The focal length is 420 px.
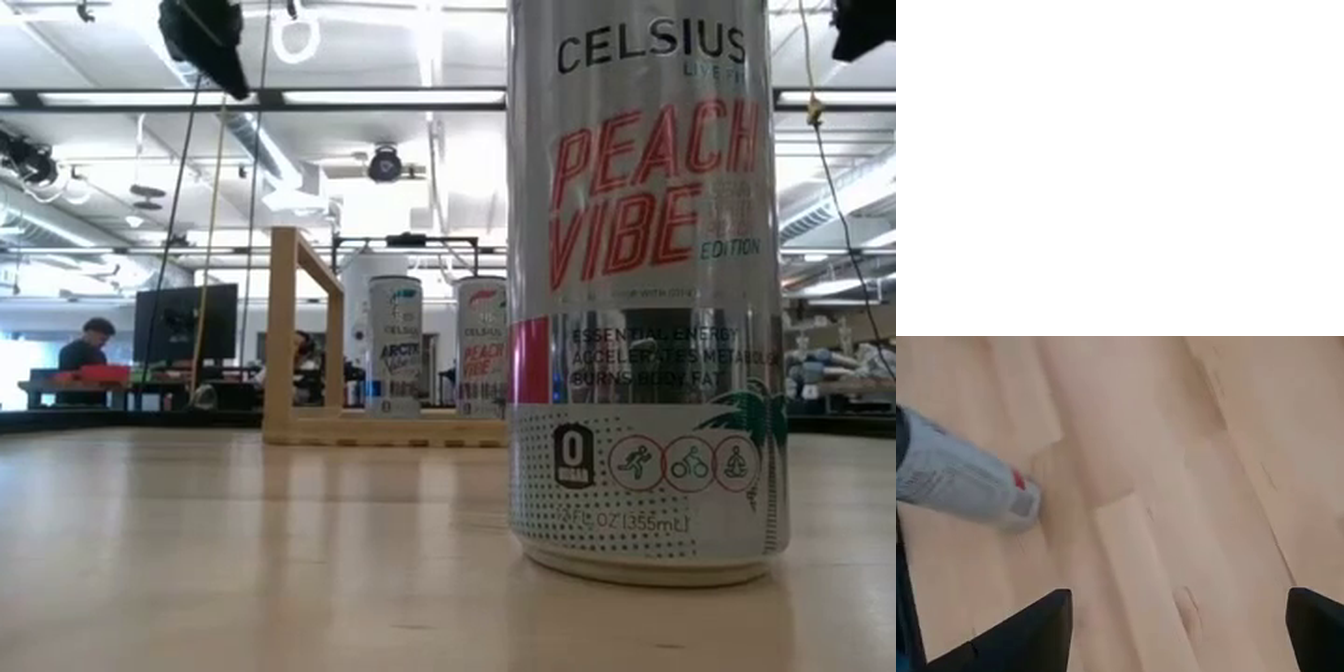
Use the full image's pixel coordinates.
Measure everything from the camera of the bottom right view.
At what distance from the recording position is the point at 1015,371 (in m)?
0.444

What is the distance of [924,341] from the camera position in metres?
0.497

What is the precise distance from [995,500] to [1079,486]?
8.1 cm

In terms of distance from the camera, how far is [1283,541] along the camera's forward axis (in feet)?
1.049

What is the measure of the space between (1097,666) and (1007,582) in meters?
0.113

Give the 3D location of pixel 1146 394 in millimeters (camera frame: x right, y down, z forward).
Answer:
(25, -98, 389)

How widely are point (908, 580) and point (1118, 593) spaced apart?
218 mm

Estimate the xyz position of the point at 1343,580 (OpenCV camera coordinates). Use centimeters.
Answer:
(16.5, 5.6, 29.9)

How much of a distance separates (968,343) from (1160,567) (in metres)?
0.324

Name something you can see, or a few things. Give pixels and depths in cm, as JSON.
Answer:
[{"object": "can", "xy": [934, 465], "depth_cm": 27.4}]

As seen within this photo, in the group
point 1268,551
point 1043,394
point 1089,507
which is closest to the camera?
point 1268,551

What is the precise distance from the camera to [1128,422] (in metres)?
0.388

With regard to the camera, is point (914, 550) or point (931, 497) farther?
point (914, 550)

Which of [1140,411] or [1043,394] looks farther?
[1043,394]

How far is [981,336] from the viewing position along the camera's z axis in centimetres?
47.1

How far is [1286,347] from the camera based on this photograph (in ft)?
1.174

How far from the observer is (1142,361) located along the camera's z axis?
40.0cm

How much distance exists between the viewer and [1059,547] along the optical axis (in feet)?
1.246
